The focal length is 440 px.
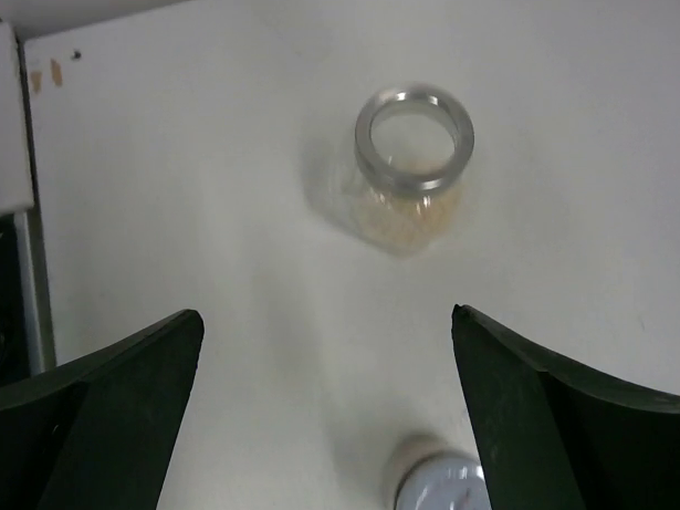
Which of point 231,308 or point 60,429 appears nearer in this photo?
point 60,429

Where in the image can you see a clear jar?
(414, 158)

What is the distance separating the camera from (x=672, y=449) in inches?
1.98

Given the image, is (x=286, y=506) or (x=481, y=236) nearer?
(x=286, y=506)

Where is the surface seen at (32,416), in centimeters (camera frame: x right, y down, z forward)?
(-4.9, 2.6, 6.9)

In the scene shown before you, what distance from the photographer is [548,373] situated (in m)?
0.086

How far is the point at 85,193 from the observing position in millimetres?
356

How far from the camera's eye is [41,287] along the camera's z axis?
333mm

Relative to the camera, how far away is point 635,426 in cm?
5.6

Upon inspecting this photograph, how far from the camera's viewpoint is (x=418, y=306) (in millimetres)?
326

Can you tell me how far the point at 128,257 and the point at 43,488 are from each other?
11.58 inches

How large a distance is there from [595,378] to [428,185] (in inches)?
6.81

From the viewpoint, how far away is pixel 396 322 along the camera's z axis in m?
0.323

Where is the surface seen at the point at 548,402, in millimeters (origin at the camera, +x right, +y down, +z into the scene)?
(39, 27, 80)

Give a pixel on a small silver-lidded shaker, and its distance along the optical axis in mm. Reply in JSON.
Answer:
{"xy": [445, 492], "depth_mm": 205}

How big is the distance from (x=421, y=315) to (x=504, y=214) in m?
0.106

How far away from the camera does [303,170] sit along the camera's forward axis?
0.358 metres

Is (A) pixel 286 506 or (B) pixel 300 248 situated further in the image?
(B) pixel 300 248

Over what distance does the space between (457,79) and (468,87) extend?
13mm
